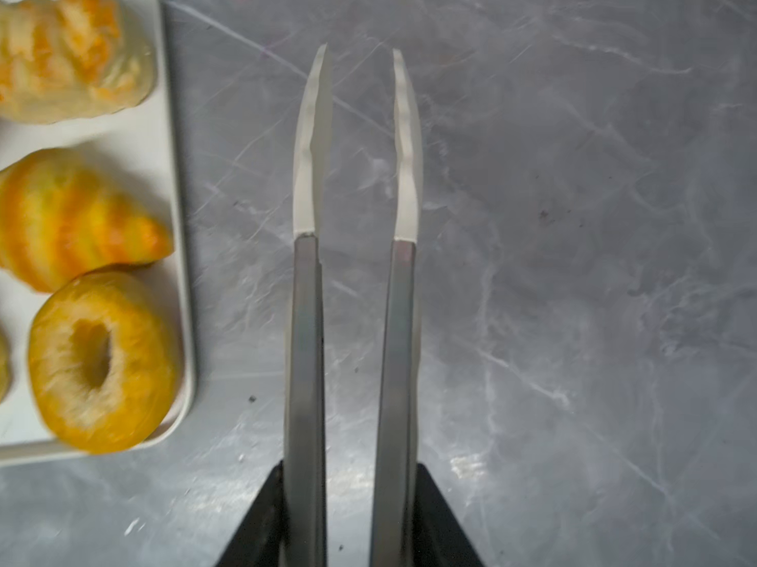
Query: What direction, left or right, puts the gripper in line with the yellow pastry at (x=56, y=60)?
Result: left
Query: What direction, left or right, puts the gripper in line with the croissant at (x=43, y=215)?
Result: left
Query: What direction, left or right, puts the gripper in line with the tray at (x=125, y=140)?
Result: left
Query: How far is the yellow pastry at (x=56, y=60) beyond where the jaws currently end, along the gripper axis? (in centimeters) Just the number.
Result: 17.4
